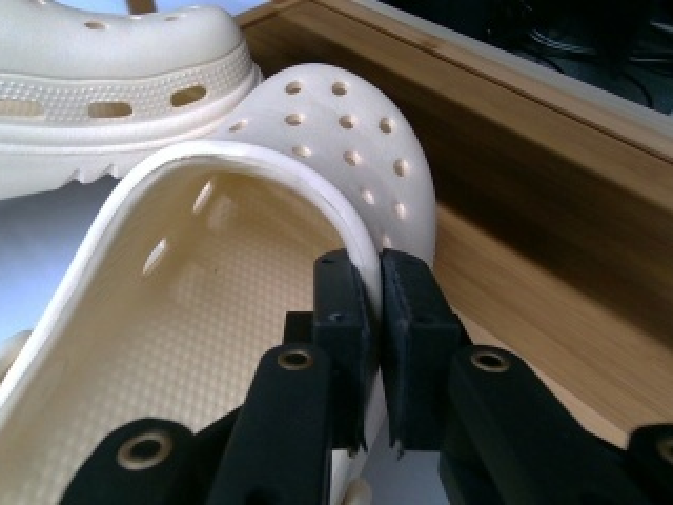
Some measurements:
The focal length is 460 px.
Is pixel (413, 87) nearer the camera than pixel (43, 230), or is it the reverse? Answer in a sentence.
Measured from the camera, the closer of pixel (413, 87) and pixel (43, 230) is pixel (43, 230).
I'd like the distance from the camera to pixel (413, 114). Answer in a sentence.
From where the picture was taken, pixel (413, 114) is about 33.0 cm away.
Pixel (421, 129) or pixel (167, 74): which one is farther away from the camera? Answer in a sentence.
Given pixel (421, 129) and pixel (167, 74), the farther one from the lens is pixel (421, 129).
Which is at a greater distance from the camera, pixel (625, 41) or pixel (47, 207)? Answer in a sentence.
Depth comparison of pixel (625, 41) and pixel (47, 207): the farther is pixel (625, 41).
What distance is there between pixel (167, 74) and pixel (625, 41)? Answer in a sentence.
From pixel (167, 74) to pixel (625, 41) it is 159.3 cm.
